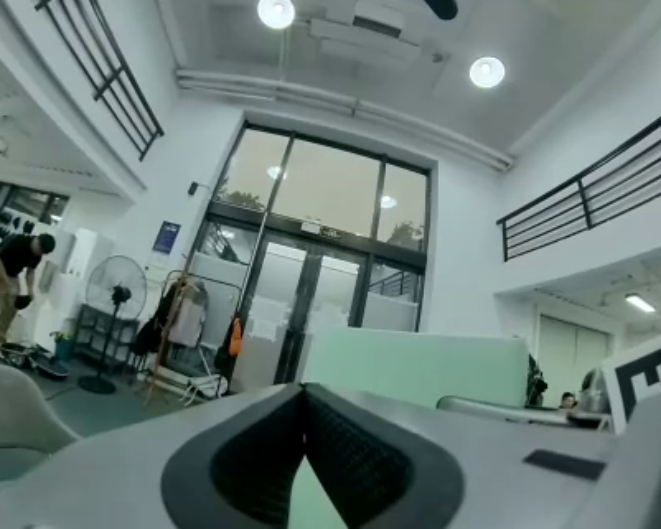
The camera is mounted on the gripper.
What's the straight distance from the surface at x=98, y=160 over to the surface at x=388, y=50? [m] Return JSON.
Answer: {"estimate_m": 3.872}
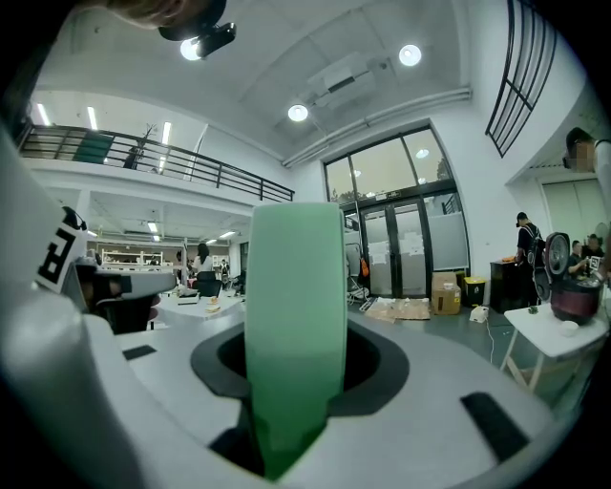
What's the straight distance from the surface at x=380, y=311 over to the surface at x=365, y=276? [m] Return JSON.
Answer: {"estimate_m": 0.849}
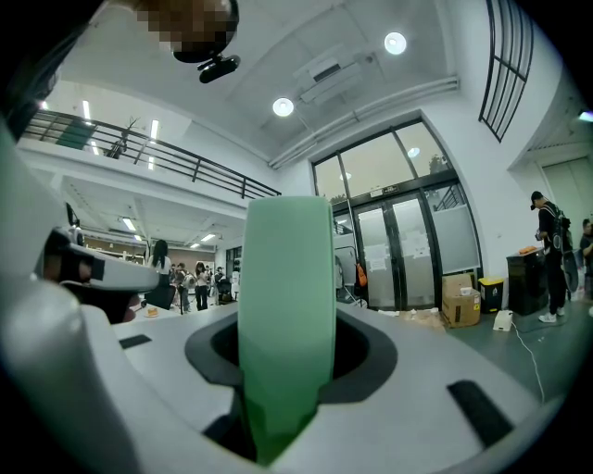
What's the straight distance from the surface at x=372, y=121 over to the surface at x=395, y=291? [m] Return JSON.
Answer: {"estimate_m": 3.855}
